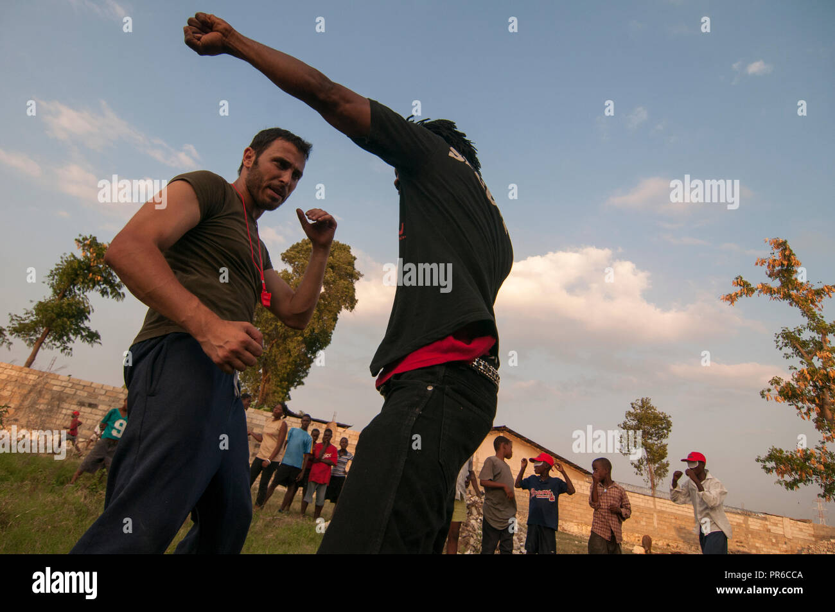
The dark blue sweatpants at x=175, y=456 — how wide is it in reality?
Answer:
32 centimeters
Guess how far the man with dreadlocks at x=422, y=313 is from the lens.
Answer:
Its depth is about 141 centimeters.
